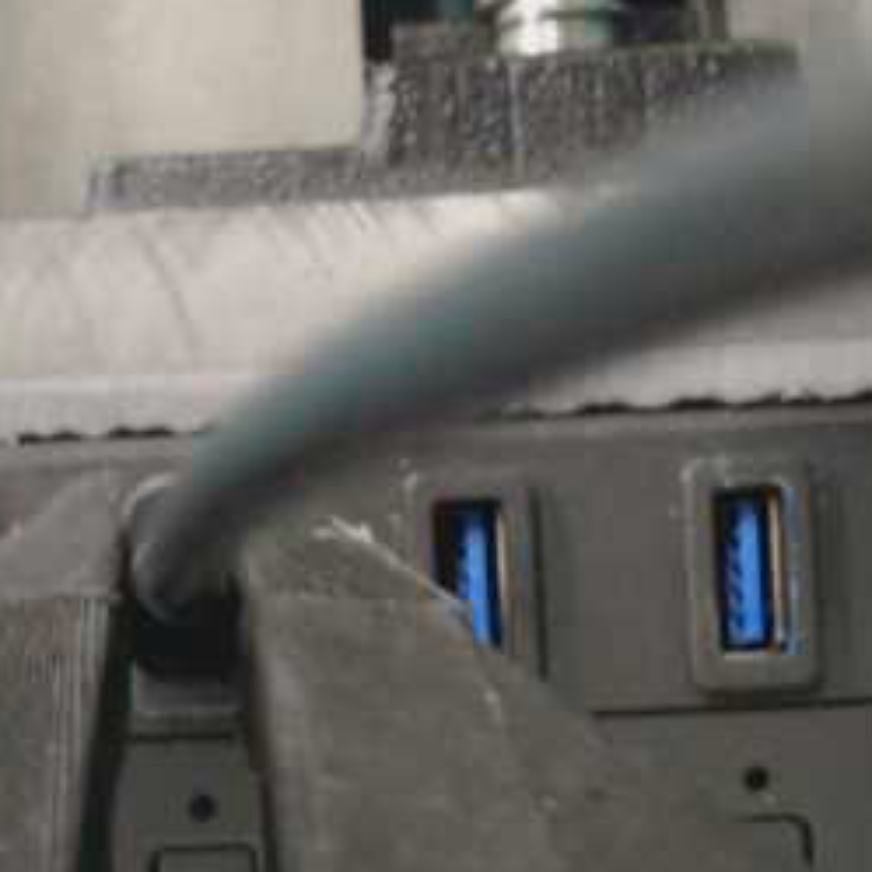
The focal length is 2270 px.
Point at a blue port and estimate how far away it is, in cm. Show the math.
Pixel: (747, 516)
Opposite edges: (747, 488), (752, 652)
Span in pixels = sqrt((752 - 747)**2 + (652 - 488)**2) = 164 px
Actual span ~ 1.2 cm
Distance from the camera = focal length * actual span / span in pixels = 2270 * 1.2 / 164 = 16.6 cm
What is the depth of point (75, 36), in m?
0.20
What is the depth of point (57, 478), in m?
0.17
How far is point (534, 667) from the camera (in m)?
0.17
